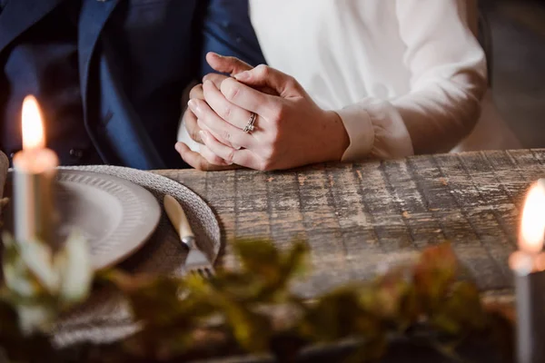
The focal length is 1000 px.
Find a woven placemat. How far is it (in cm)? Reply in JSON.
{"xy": [146, 260], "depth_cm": 109.6}
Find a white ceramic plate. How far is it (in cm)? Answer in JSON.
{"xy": [106, 213], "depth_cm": 115.2}
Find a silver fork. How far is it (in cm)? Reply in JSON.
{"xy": [188, 240], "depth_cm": 111.3}
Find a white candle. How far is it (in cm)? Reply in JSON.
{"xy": [34, 178], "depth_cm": 86.3}
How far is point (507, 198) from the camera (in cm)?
121.3
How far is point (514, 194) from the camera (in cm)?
122.3
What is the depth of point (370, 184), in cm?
126.7
